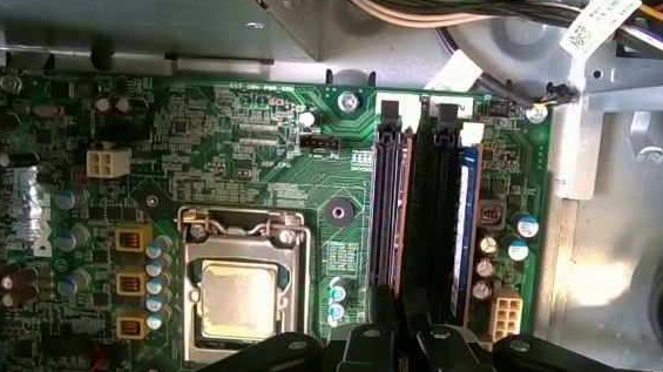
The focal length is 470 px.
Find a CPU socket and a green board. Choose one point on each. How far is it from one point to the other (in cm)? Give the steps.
CPU socket: at (247, 258), depth ~ 18.3 cm
Green board: at (217, 142), depth ~ 18.1 cm
Gap in the image plane ~ 4.7 cm
Depth gap = 18.3 - 18.1 = 0.2 cm
Total distance = sqrt(gap in the image plane**2 + depth gap**2) = sqrt(4.7**2 + 0.2**2) = 4.7 cm
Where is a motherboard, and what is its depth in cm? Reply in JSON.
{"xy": [178, 221], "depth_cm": 18.0}
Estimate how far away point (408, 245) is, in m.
0.17
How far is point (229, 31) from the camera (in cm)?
12.1
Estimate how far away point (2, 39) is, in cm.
16.6
